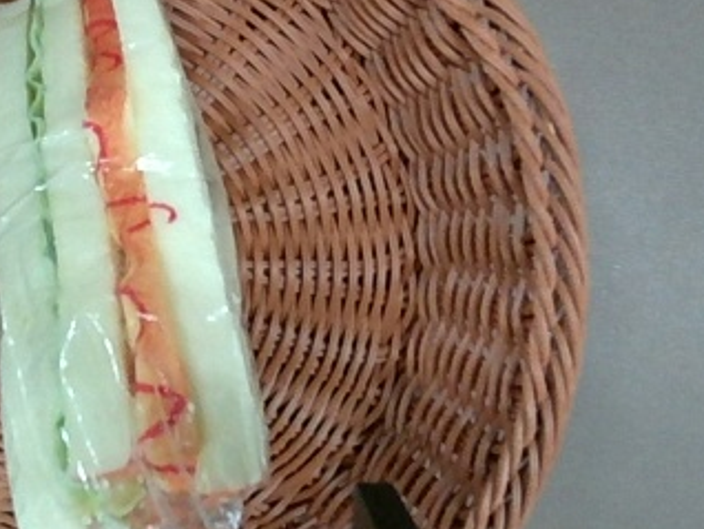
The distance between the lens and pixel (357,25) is 251 millimetres.
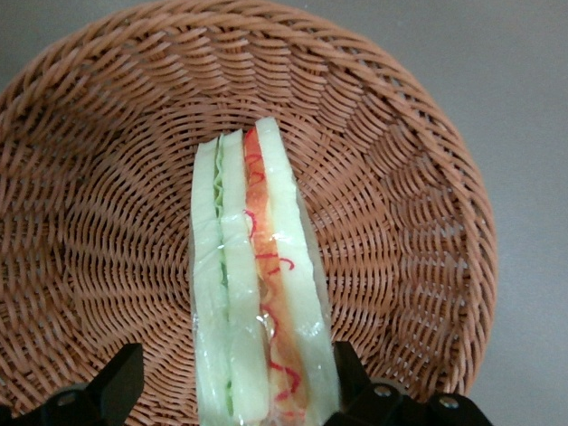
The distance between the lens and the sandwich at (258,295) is 128 millimetres.
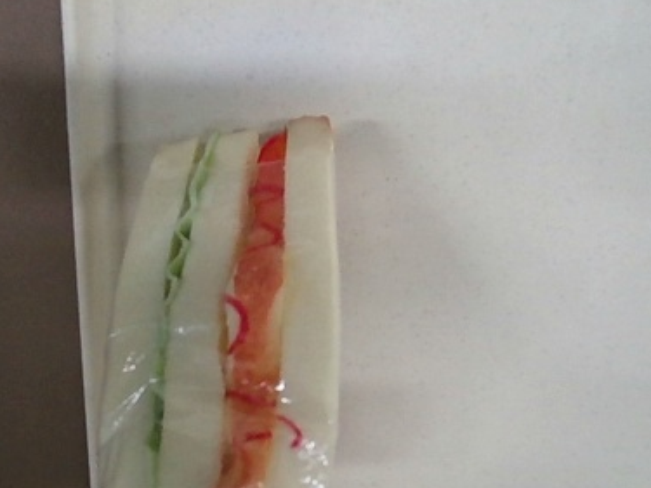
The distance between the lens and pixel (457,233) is 210 millimetres.
